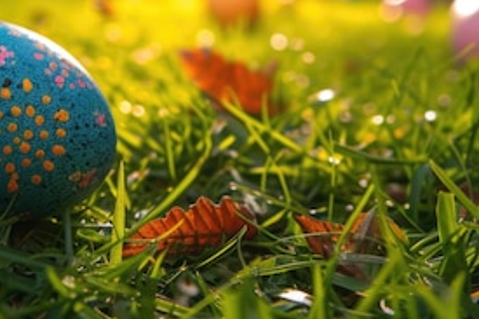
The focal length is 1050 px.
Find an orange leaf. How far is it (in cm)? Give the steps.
Position in the image: (192, 229)
Edge pixels: (122, 248), (248, 217)
Apparent size = sqrt((248 - 122)^2 + (248 - 217)^2) = 130 px
True size ≈ 2.9 cm
Depth = focal length * true size / apparent size = 1050 * 2.9 / 130 = 23.4 cm
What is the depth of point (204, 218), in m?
0.23
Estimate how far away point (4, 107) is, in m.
0.23
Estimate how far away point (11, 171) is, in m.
0.23
